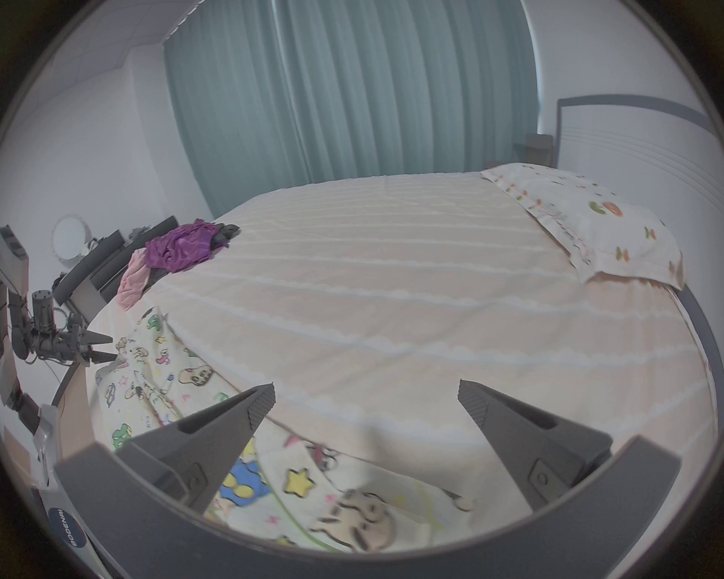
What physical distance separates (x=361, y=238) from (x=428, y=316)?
24.0cm

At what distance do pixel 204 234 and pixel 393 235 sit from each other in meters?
0.576

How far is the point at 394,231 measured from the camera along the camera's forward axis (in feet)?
1.313

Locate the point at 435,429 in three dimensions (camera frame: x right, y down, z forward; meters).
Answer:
(0.056, 0.107, 0.125)

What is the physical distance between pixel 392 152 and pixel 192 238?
124.8cm

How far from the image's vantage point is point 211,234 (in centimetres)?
52.4

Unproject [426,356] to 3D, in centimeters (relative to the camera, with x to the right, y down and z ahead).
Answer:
(6.2, 6.3, 17.7)

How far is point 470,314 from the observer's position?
0.207m

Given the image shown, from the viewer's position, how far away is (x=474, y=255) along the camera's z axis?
292 millimetres

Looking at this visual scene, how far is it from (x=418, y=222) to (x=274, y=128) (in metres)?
1.587

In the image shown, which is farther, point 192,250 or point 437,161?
point 437,161

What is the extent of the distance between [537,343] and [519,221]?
1.125ft

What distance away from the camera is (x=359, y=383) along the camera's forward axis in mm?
165

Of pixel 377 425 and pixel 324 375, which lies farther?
pixel 324 375

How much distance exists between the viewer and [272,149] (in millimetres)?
1309

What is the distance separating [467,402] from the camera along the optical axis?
80 mm

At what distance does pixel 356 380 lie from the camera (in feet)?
0.550

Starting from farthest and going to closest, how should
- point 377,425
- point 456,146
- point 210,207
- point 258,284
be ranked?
point 210,207 > point 456,146 > point 258,284 > point 377,425

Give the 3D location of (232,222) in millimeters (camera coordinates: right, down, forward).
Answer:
(-610, -316, 792)

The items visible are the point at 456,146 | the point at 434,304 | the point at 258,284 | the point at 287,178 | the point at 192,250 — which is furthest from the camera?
the point at 287,178

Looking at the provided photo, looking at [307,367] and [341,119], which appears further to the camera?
[341,119]

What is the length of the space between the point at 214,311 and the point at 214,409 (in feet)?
1.027

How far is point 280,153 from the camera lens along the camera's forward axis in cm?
131.5
